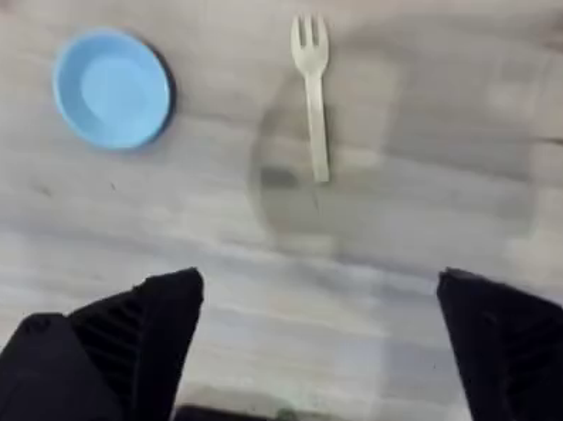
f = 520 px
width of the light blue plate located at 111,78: 0.079 m
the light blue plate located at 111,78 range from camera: 0.354 m
